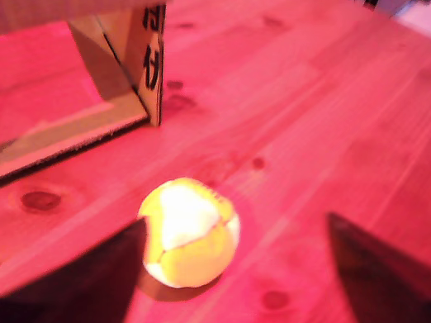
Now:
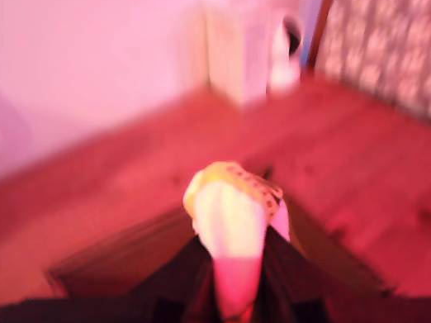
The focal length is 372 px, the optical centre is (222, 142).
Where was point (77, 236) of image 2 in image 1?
out of view
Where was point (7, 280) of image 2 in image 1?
out of view
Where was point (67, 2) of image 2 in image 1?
out of view
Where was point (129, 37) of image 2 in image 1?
out of view
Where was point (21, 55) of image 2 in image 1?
out of view
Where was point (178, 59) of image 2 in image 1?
out of view
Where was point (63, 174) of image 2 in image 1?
out of view
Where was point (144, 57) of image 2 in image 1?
out of view
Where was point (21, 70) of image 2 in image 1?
out of view
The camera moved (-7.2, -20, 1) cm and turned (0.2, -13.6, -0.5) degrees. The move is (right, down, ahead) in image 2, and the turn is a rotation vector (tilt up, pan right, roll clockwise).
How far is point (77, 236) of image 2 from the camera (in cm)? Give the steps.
Same point in image 1: out of view, so can't triangulate
Depth ≈ 38.3 cm
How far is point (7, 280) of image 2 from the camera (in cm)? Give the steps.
Same point in image 1: out of view, so can't triangulate
Depth ≈ 35.0 cm
